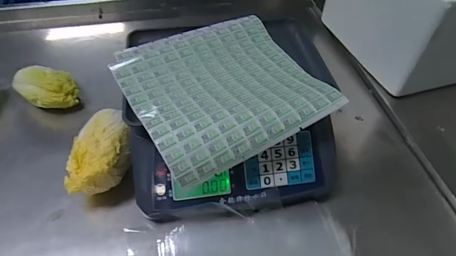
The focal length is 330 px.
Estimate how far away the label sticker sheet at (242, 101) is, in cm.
54.3
